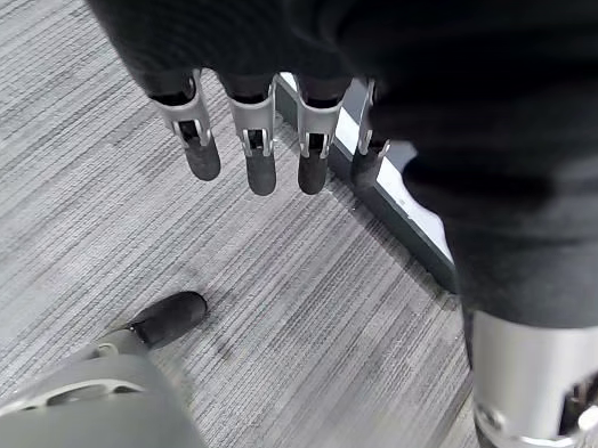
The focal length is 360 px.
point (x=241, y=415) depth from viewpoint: 53.0 cm
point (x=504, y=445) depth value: 8.8 cm
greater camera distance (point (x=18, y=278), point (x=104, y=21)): Point (x=18, y=278)
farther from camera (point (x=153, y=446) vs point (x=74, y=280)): Point (x=74, y=280)
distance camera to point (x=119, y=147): 57.5 cm
